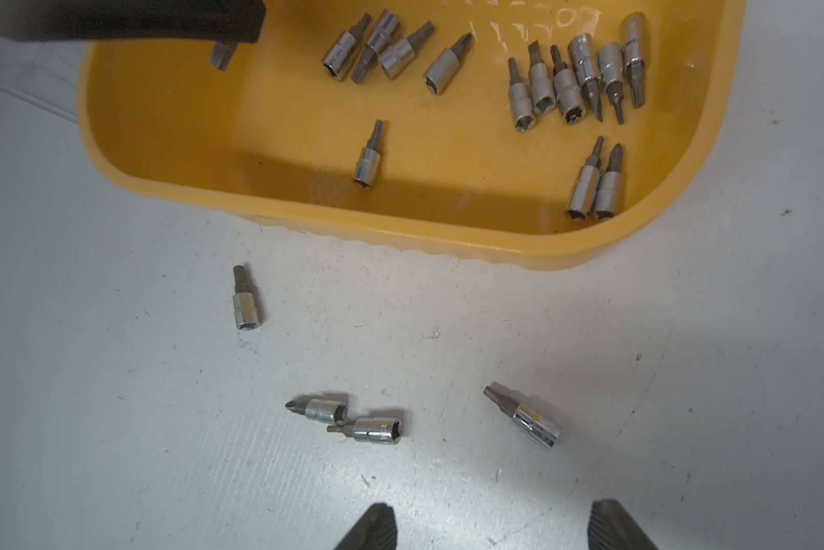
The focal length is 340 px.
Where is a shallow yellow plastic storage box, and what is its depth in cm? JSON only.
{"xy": [247, 140], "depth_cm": 19.9}
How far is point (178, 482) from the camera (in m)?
0.185
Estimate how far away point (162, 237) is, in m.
0.205
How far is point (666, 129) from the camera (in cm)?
14.5
